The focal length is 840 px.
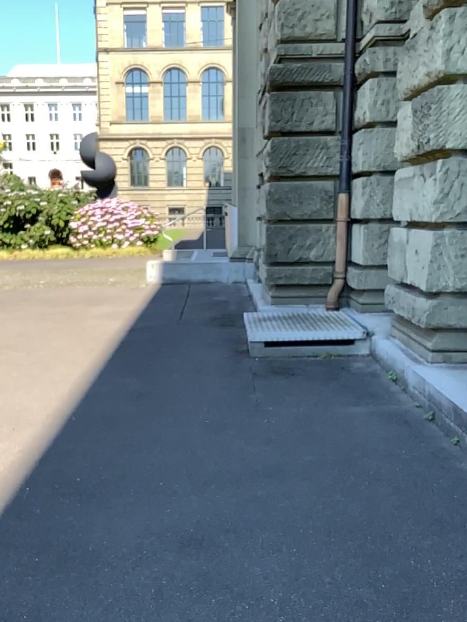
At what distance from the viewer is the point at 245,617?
2948mm

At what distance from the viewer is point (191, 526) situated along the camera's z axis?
3.76m

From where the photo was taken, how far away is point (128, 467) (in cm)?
455

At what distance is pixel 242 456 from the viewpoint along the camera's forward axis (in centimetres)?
470

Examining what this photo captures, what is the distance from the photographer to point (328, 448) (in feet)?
15.8

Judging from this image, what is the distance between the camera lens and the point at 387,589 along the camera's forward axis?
315cm

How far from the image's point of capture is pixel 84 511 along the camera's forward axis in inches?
156
